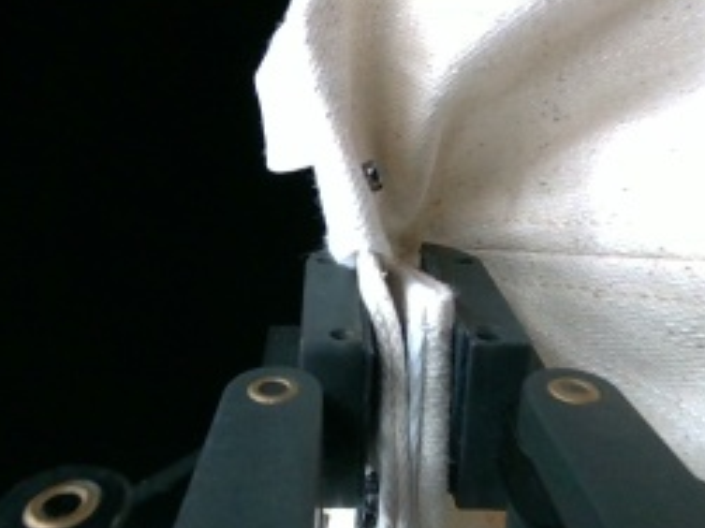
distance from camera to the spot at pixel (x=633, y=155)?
The spot at pixel (x=633, y=155) sits 172 millimetres from the camera.
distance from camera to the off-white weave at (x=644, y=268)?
The off-white weave at (x=644, y=268) sits 171 millimetres from the camera.
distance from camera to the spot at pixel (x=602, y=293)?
The spot at pixel (x=602, y=293) sits 174 millimetres from the camera.
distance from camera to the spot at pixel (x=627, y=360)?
The spot at pixel (x=627, y=360) sits 175 millimetres from the camera.
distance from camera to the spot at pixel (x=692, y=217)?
The spot at pixel (x=692, y=217) sits 170 millimetres from the camera.
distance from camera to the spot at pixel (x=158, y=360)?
The spot at pixel (x=158, y=360) sits 1050 millimetres from the camera.
